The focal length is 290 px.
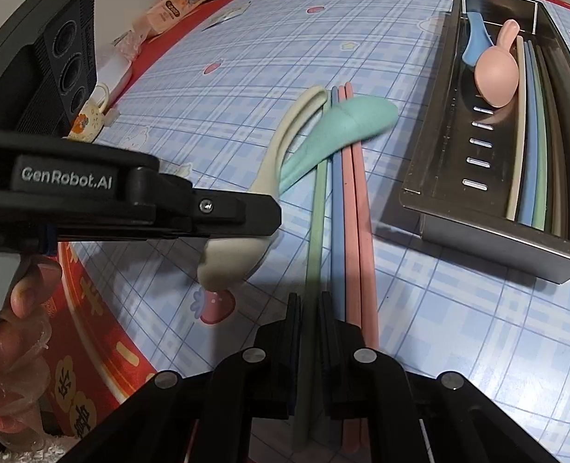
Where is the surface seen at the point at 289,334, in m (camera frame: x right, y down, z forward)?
(0.001, 0.033, 0.088)

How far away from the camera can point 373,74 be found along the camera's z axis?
0.190 meters

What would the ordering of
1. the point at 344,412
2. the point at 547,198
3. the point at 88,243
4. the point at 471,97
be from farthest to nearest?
the point at 88,243 > the point at 471,97 > the point at 547,198 > the point at 344,412

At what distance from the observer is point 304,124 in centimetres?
18.6

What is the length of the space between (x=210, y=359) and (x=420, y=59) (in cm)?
25.9

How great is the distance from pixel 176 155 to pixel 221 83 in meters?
0.099

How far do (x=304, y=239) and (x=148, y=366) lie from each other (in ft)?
0.417

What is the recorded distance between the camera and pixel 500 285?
9.9 centimetres

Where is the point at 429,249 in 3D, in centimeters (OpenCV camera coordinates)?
(6.7, 0.8, 12.1)

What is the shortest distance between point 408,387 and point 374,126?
139 millimetres

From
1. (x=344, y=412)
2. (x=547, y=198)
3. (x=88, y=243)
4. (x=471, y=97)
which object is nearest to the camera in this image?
(x=344, y=412)

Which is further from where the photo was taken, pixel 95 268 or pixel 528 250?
pixel 95 268

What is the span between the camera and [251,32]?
322 mm

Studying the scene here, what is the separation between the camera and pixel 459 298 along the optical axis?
0.106m

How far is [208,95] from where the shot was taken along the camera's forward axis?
0.266m

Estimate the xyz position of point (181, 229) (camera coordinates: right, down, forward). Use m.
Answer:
(-0.037, -0.001, 0.099)

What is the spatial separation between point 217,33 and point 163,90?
149 millimetres

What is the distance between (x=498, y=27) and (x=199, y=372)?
15.24 inches

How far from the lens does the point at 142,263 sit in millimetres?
191

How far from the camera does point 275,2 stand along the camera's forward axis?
14.62 inches

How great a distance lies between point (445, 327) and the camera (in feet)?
0.337

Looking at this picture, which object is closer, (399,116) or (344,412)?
(344,412)

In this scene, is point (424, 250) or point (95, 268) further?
point (95, 268)
